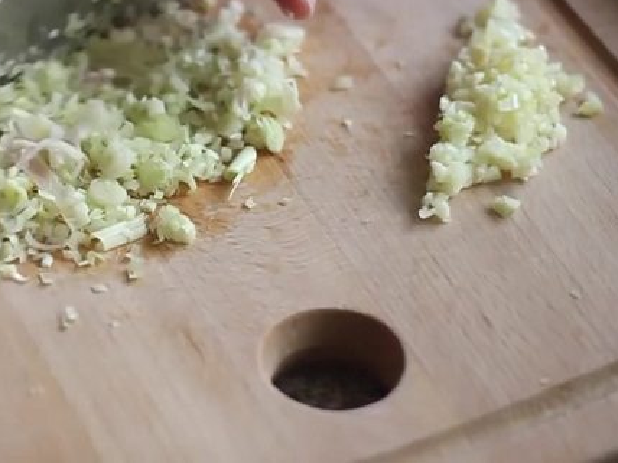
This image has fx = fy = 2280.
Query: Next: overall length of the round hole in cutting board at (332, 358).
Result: Approximately 1.6 inches
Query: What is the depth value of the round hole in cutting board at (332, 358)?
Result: Approximately 25.5 inches
